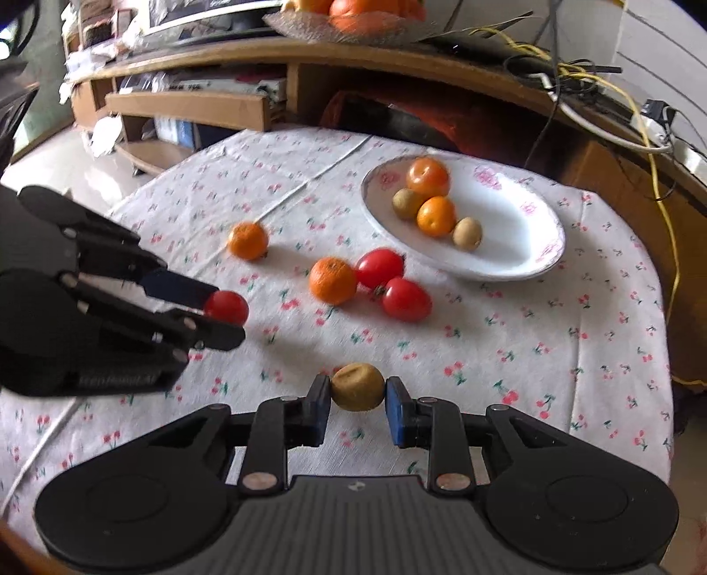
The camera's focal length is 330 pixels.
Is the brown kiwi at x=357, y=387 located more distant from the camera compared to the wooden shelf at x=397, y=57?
no
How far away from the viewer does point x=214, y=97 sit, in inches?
The depth is 16in.
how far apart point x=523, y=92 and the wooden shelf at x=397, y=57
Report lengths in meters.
Around 0.15m.
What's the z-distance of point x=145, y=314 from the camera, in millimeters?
Roughly 114mm.
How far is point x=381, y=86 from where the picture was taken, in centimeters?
That's 44cm.
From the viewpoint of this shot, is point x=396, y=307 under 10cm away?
no
